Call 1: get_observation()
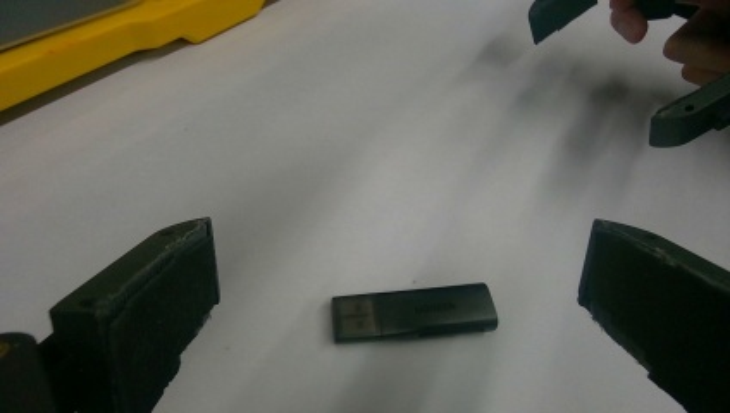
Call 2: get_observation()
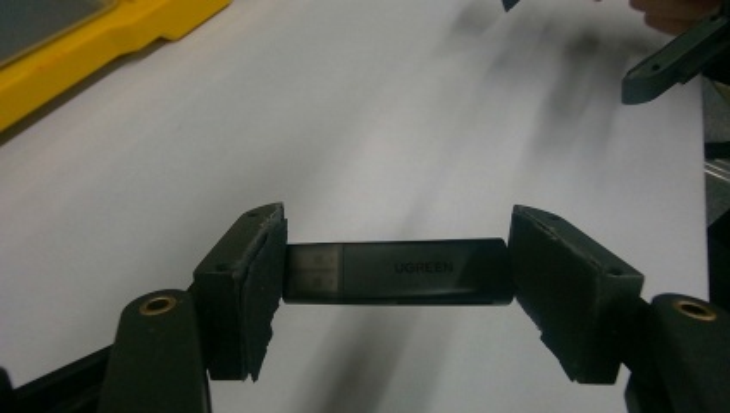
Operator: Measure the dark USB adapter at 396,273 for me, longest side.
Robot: ~5.4 cm
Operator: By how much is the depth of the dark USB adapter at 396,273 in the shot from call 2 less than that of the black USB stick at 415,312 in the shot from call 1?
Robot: 5.0 cm
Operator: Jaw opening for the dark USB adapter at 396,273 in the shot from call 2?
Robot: ~1.5 cm
